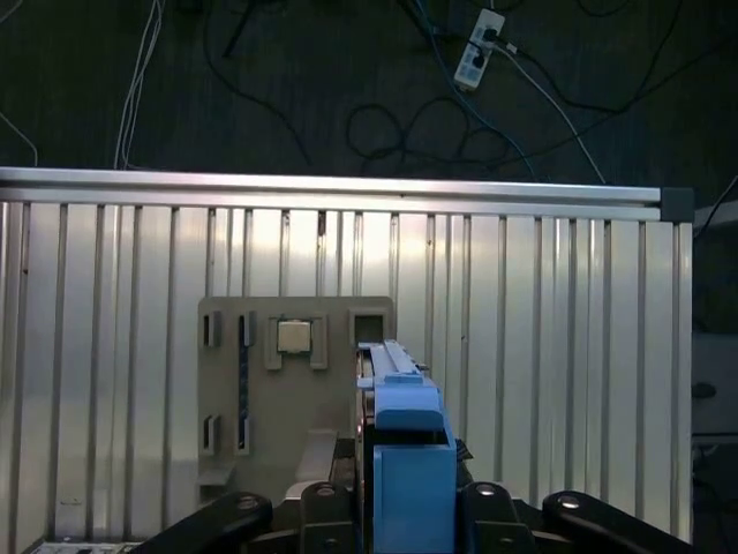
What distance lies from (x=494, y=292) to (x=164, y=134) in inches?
47.13

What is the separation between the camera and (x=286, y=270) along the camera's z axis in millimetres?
499

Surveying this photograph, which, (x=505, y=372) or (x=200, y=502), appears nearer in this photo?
(x=200, y=502)

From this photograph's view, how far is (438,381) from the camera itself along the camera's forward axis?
49.8 cm

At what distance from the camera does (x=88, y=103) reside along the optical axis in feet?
4.383

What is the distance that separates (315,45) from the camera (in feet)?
4.439

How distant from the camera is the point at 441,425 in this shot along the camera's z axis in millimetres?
115

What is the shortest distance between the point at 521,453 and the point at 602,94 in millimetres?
1291

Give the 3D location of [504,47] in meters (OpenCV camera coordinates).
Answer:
(0.416, -0.713, 1.371)

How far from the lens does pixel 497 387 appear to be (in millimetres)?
504

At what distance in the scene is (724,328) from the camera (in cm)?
134.1

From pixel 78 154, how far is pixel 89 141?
48 mm

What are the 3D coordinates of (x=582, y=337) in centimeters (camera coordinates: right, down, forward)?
(24.0, 6.0, 50.6)

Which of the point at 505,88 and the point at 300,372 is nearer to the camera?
the point at 300,372

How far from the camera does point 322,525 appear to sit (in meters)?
0.095

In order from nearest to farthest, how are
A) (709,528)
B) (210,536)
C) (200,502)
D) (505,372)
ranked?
(210,536) → (200,502) → (505,372) → (709,528)

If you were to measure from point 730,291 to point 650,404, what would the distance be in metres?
1.141
